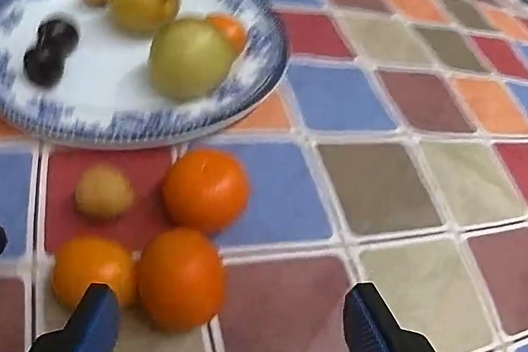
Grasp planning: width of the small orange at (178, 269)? Around 3 centimeters
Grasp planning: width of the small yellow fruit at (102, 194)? Around 3 centimeters
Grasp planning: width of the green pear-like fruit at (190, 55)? Around 5 centimeters
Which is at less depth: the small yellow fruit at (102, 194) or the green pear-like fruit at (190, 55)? The small yellow fruit
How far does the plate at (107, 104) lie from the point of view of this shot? Around 25 centimeters
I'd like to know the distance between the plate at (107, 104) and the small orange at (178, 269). Around 13 centimeters
